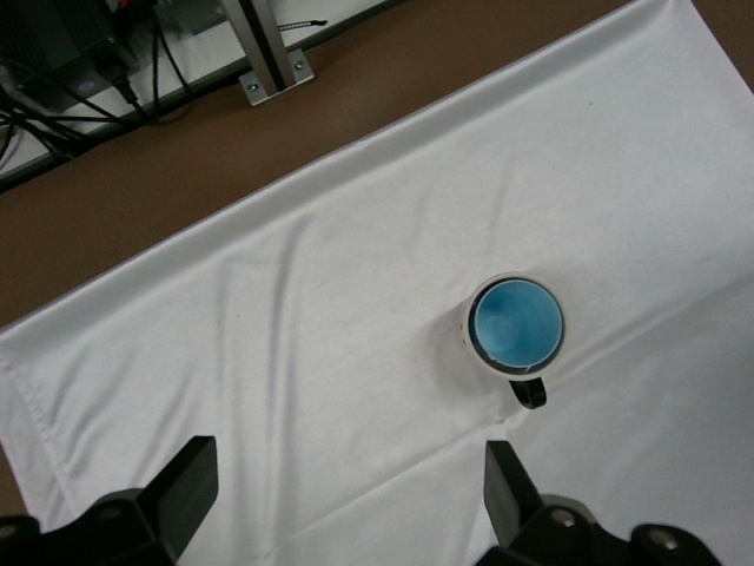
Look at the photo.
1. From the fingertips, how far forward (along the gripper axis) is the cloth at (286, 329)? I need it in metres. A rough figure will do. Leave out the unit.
0.33
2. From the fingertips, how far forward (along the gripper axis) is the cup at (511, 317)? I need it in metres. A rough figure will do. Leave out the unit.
0.30
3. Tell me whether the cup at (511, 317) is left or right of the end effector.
right
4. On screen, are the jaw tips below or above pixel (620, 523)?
above
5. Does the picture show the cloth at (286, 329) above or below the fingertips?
above
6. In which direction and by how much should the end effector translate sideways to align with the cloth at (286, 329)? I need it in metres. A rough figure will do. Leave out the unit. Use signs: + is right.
-0.09
